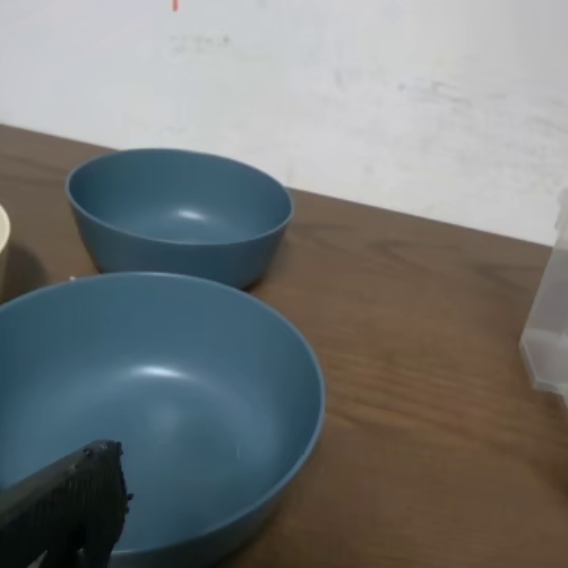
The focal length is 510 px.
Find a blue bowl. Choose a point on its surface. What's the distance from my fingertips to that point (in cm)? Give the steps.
Where the fingertips would meet: pixel (353, 466), depth ≈ 9.5 cm
Blue bowl: pixel (182, 212), depth ≈ 47.5 cm
Forward = object depth - fingertip depth = 47.5 - 9.5 = 38.0 cm
Right of the fingertips ≈ -16.3 cm
Down from the fingertips ≈ -10.2 cm
Distance = √(forward² + right² + down²) = √(38.0² + (-16.3)² + (-10.2)²) = 42.6 cm
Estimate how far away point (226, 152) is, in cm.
59.1
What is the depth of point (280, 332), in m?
0.294
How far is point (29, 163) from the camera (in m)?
0.516
